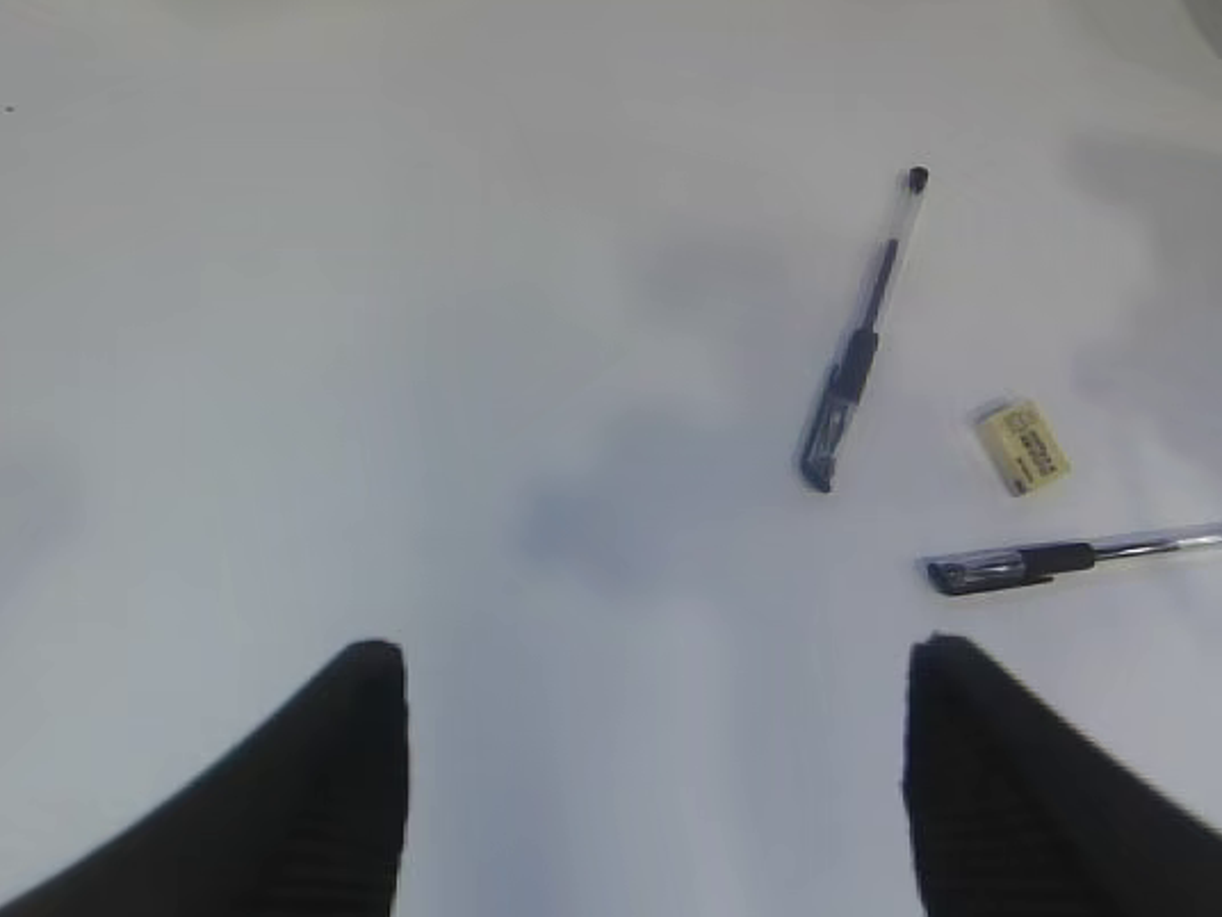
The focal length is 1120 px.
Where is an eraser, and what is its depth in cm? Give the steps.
Location: (1015, 436)
Opposite edges: (1001, 409), (1043, 485)
Span in pixels = sqrt((1043 - 1001)**2 + (485 - 409)**2) = 87 px
Real span ~ 3.2 cm
Depth = focal length * real span / span in pixels = 1120 * 3.2 / 87 = 41.2 cm
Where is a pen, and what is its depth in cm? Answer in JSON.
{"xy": [999, 569], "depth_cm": 41.2}
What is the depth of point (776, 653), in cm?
38.5
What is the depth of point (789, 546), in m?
0.399
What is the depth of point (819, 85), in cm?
46.9
